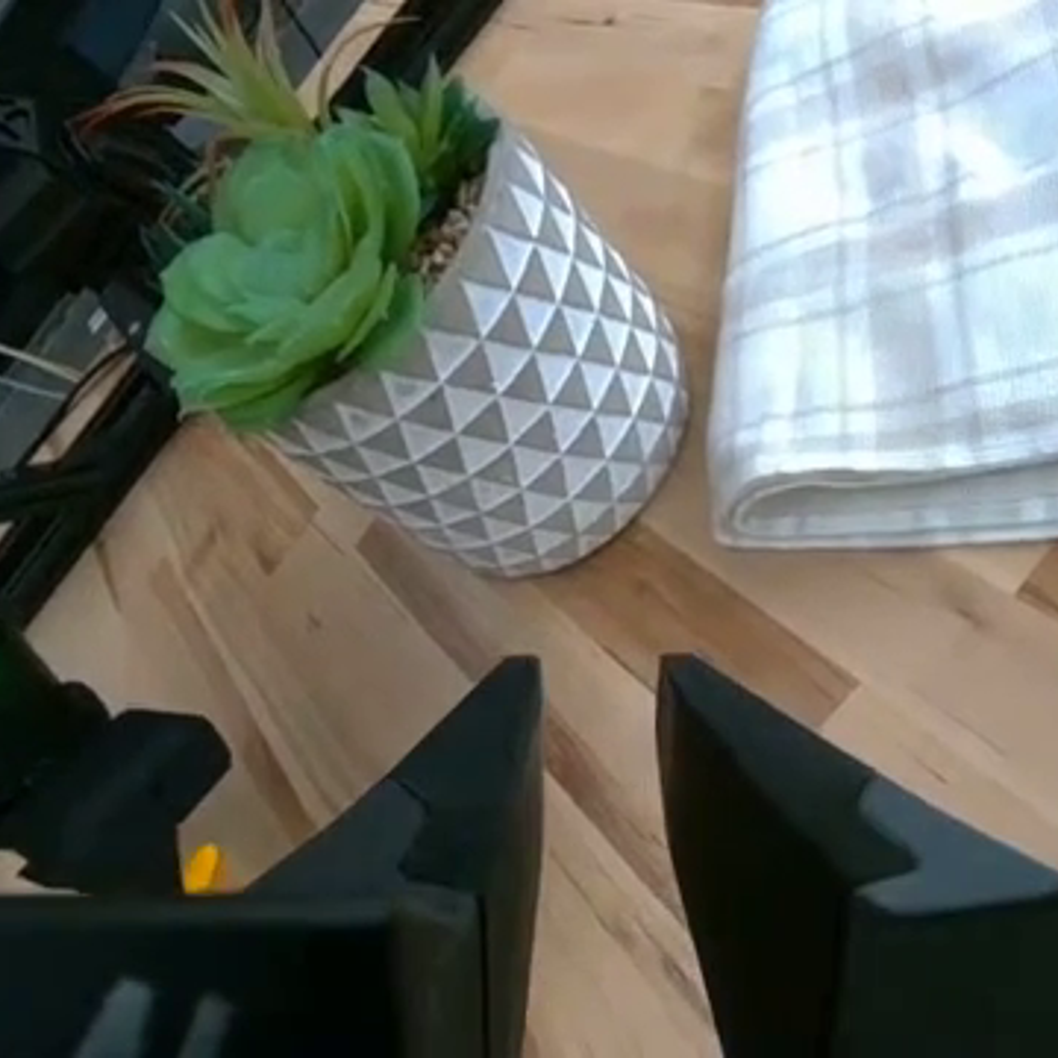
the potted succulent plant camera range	25.9 cm
